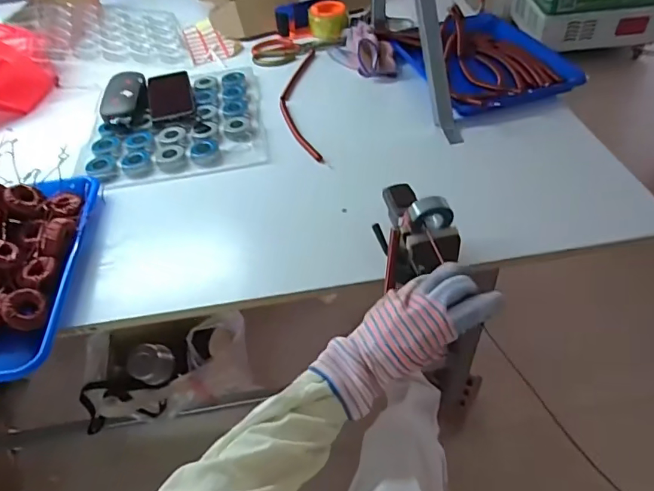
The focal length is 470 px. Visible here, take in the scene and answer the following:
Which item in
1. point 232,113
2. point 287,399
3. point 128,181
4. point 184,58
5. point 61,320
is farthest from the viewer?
point 184,58

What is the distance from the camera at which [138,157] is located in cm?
74.1

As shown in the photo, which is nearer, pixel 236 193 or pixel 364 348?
pixel 364 348

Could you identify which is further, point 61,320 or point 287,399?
point 61,320

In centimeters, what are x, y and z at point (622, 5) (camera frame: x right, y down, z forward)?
(130.9, -106.5, 208.9)

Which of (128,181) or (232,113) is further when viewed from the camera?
(232,113)

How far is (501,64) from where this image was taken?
854 mm

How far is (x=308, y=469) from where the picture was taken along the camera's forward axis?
1.221 feet

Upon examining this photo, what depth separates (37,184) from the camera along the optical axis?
0.655m

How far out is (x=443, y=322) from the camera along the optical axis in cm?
36.8

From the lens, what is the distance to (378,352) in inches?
15.19

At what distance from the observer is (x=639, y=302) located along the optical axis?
1.147 m

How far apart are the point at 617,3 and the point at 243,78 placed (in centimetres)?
201.6

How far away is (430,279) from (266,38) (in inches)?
32.74

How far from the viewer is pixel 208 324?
41.95 inches

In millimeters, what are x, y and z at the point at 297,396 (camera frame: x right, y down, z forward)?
(-24, 120, 375)

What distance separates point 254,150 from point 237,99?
15.4 centimetres

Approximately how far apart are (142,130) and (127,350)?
492 millimetres

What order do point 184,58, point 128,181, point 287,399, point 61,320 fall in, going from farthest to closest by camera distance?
1. point 184,58
2. point 128,181
3. point 61,320
4. point 287,399

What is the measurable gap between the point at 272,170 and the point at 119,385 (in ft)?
1.869

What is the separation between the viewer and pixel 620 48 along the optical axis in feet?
7.283

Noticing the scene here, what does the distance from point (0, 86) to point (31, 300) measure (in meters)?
0.543

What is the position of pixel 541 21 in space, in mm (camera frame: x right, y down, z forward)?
(997, -1042, 2192)
